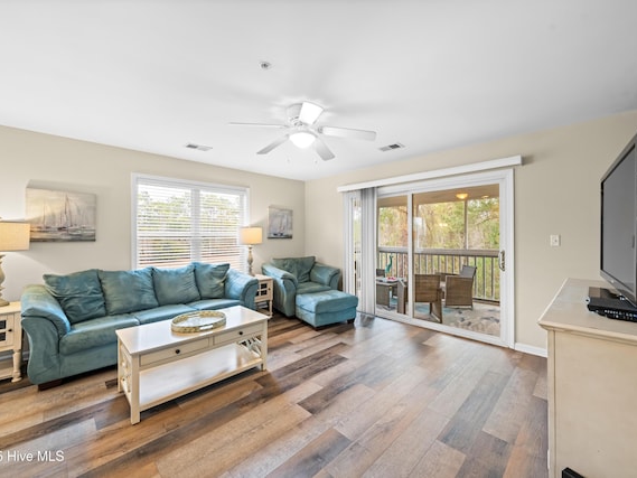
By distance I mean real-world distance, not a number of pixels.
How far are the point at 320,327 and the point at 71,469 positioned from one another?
2681 mm

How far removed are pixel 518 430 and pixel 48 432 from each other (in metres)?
3.11

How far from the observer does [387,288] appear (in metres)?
4.34

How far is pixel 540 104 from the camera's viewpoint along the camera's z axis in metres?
2.32

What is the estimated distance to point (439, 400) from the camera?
2.15m

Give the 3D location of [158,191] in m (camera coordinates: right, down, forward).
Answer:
(-2.23, -0.66, 3.82)

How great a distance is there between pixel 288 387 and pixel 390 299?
2.49 metres

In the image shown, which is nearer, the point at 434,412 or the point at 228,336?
the point at 434,412

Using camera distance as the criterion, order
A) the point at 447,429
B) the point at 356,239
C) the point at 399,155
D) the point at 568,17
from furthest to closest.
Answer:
1. the point at 356,239
2. the point at 399,155
3. the point at 447,429
4. the point at 568,17

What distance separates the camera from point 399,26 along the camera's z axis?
1.48m

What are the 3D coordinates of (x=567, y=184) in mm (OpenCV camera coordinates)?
(2515, -554, 2732)

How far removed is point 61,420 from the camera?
6.27 ft

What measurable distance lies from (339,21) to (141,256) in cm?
362

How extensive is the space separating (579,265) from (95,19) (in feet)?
13.8

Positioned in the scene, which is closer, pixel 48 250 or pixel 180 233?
pixel 48 250

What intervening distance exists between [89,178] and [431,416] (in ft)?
14.0

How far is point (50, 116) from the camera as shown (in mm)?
2587

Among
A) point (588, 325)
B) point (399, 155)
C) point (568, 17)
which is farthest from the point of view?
point (399, 155)

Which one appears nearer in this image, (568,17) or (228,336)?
(568,17)

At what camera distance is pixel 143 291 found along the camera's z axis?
322 cm

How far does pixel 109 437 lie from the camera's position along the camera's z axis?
1753 mm

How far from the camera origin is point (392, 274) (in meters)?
4.41

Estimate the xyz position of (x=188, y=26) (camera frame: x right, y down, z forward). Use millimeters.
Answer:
(-708, -1162, 1492)
